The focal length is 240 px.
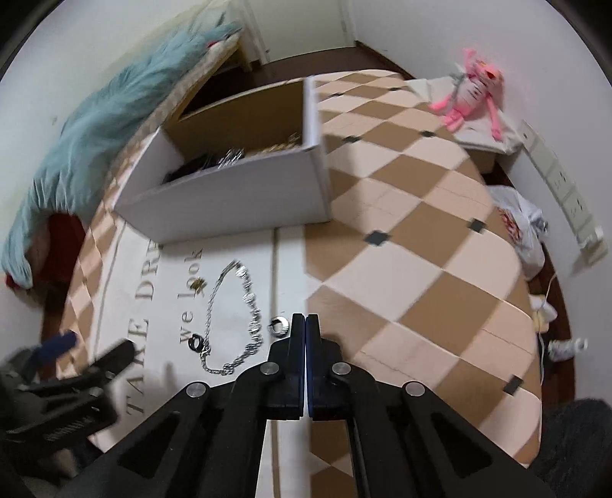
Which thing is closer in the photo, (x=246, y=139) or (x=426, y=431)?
(x=426, y=431)

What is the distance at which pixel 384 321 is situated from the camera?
13.5 centimetres

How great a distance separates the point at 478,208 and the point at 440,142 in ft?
0.28

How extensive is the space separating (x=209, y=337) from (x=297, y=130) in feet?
0.69

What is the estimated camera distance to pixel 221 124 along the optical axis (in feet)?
0.70

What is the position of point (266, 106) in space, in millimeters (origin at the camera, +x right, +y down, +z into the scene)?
(-39, -141, 200)

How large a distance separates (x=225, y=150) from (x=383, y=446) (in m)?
0.28

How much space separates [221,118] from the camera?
20.9 centimetres

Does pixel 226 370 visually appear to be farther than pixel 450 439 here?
Yes

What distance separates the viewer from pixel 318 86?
305mm

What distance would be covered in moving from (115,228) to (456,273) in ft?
1.30

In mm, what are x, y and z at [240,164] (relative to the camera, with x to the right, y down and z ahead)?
(-37, -49, 126)

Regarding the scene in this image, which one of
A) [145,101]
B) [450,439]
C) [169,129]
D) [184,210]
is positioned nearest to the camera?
[450,439]

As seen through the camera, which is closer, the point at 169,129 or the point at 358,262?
the point at 358,262

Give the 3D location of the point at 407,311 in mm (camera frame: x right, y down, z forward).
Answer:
(63, 38, 134)

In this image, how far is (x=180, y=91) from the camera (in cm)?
65.4

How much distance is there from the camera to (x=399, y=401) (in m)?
0.06

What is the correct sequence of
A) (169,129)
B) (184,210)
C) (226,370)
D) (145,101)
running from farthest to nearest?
(145,101) → (169,129) → (184,210) → (226,370)

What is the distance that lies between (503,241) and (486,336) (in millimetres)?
76

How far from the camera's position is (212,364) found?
143 millimetres

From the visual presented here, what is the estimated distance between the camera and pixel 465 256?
0.14 metres

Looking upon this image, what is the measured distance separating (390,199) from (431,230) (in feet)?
0.13

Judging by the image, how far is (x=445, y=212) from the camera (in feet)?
0.52
